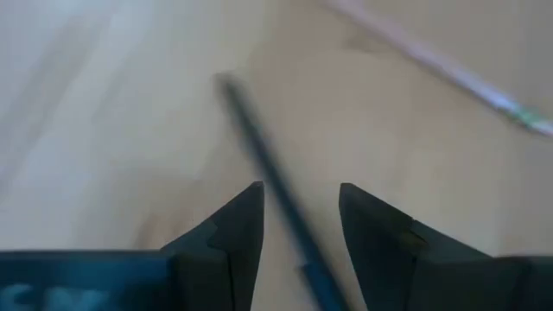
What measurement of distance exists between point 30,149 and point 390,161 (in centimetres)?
17.7

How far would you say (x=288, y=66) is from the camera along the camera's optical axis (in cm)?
14.8

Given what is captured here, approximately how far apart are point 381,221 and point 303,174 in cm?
6.0

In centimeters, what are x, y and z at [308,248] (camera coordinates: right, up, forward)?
(1.4, -4.0, 12.1)

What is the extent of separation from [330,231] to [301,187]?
0.077 feet

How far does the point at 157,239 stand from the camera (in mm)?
123

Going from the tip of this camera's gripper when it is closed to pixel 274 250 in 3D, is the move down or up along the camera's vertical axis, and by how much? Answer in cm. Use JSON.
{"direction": "down", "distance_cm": 2.3}

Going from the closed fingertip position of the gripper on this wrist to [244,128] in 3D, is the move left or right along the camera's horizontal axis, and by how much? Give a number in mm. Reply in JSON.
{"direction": "left", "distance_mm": 26}

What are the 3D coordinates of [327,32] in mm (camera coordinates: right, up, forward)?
(29, 70, 156)

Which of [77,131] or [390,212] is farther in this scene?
[77,131]

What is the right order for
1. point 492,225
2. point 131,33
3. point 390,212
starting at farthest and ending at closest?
point 131,33, point 492,225, point 390,212

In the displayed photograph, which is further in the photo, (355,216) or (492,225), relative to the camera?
(492,225)

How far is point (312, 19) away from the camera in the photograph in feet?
0.523

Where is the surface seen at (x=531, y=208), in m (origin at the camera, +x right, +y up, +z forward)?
(0.116, -0.024, 0.124)

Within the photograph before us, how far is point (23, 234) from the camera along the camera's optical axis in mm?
125

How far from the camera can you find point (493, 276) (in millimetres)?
40

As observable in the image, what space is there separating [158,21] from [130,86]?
0.044 metres

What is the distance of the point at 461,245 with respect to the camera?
0.062m

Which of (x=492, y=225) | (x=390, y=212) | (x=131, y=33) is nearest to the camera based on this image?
(x=390, y=212)

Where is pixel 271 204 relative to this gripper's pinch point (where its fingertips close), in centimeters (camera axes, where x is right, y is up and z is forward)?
(-1.2, -0.4, 1.7)

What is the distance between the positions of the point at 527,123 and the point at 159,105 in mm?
184

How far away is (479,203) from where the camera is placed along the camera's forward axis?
12.5 cm

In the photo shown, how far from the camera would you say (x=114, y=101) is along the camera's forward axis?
14.4 cm

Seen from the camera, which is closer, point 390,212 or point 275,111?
point 390,212

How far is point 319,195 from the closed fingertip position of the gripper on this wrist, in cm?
2.1

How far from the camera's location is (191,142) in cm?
13.6
